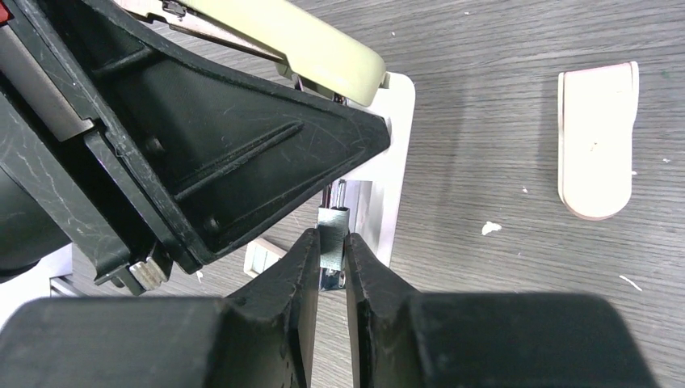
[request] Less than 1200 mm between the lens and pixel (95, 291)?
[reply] yes
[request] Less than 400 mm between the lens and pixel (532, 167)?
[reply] yes
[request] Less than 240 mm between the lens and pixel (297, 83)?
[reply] yes
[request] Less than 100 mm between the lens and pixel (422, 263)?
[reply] no
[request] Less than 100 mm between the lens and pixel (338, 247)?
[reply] no
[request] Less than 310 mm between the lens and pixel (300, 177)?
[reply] yes
